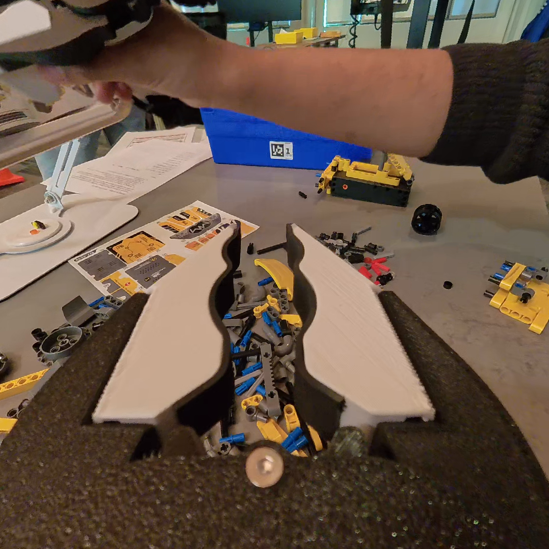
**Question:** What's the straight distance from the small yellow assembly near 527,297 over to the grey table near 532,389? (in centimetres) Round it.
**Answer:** about 8 cm

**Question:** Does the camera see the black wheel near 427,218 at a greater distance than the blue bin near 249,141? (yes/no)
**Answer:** no

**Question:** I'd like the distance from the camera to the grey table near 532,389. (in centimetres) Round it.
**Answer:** about 23 cm

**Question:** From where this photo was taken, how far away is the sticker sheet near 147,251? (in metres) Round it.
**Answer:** about 0.38 m

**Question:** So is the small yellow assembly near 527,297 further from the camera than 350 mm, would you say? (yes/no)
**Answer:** no

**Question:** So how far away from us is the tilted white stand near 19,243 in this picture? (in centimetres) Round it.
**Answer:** about 38 cm

